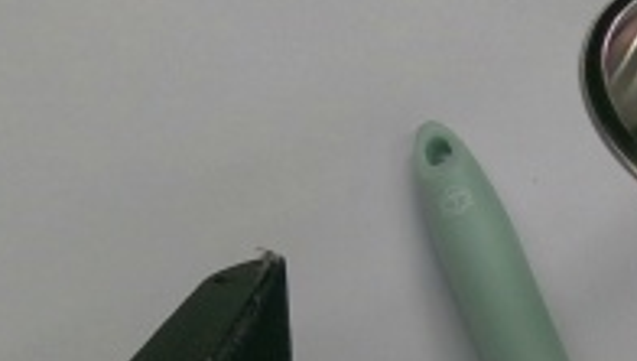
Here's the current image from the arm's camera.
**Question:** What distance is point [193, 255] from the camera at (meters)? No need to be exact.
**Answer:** 0.24m

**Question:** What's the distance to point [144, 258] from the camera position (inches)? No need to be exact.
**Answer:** 9in

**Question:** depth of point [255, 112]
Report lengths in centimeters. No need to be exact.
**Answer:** 27cm

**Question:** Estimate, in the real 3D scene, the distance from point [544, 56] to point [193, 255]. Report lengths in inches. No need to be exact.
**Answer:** 6in

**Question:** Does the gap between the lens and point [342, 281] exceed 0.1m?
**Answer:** yes

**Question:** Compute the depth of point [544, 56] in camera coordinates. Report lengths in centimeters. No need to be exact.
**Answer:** 28cm

